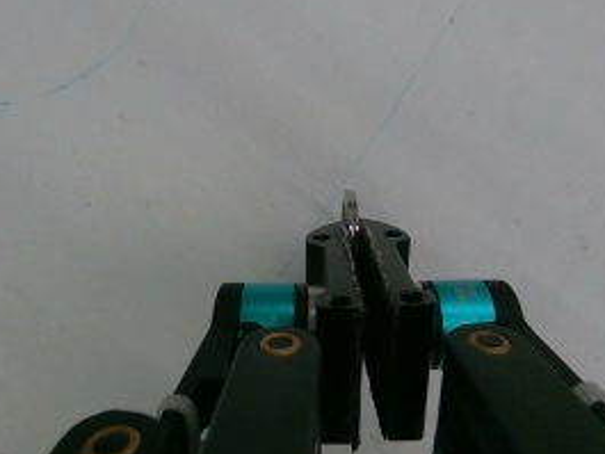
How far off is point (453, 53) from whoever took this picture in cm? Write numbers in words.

fourteen centimetres

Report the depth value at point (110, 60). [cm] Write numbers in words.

fourteen centimetres

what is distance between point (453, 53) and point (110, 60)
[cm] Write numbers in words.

ten centimetres

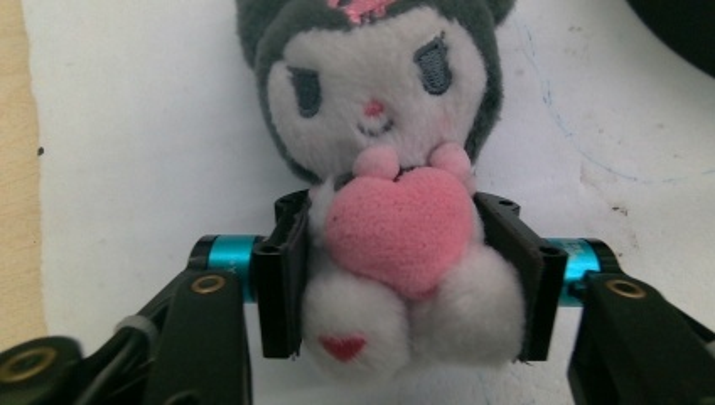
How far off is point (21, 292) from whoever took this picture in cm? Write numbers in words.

thirteen centimetres

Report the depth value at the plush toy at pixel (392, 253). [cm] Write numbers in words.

six centimetres

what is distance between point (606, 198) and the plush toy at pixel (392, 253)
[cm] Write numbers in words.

ten centimetres

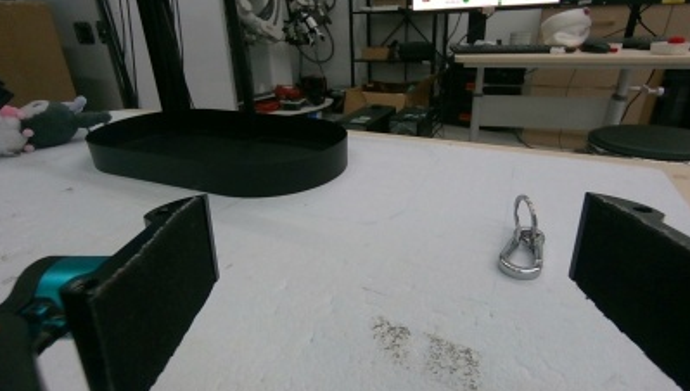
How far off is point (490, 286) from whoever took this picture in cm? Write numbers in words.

twenty-one centimetres

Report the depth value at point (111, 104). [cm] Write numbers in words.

two hundred five centimetres

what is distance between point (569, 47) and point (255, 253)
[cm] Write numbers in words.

one hundred fifty-three centimetres

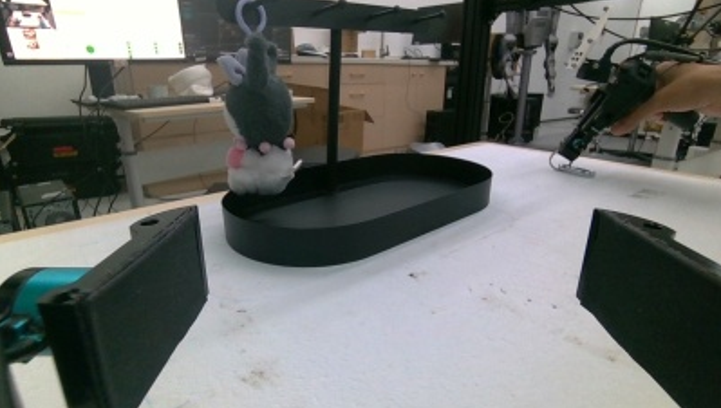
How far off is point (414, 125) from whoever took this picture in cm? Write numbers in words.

three hundred fifty-one centimetres

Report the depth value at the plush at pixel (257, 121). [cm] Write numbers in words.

thirty-one centimetres

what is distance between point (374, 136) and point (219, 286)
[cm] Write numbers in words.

three hundred twelve centimetres

